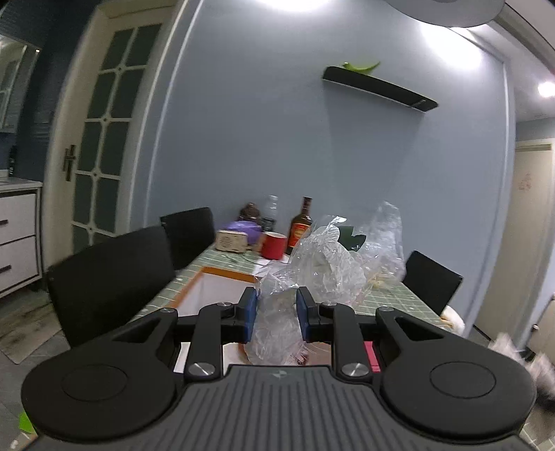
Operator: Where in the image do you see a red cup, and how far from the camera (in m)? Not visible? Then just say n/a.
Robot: (273,245), 0.959 meters
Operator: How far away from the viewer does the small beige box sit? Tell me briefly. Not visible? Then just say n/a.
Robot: Roughly 0.952 meters from the viewpoint.
